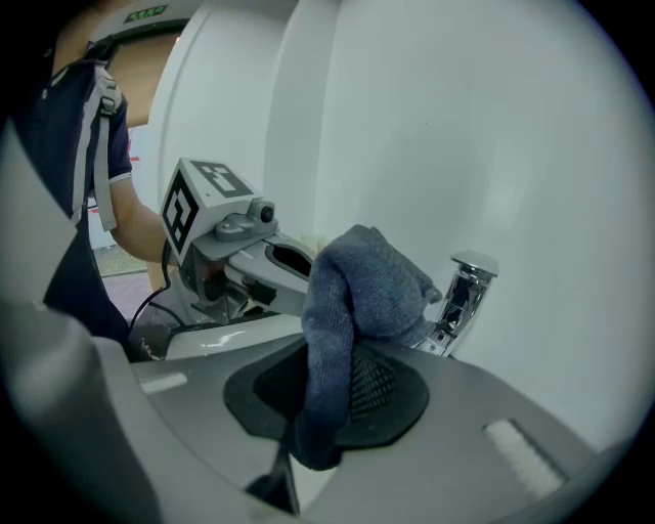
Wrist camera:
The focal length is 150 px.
Which one's nearer, the blue cloth at (357, 298) or the point at (292, 304)?
The blue cloth at (357, 298)
For the point at (308, 261) and the point at (243, 273), which is farther from the camera?
The point at (308, 261)
What's the distance to the point at (326, 339) from the camera position, in millimeters?
85 mm
What's the range from the camera to the point at (397, 167), in millimeters?
271 mm
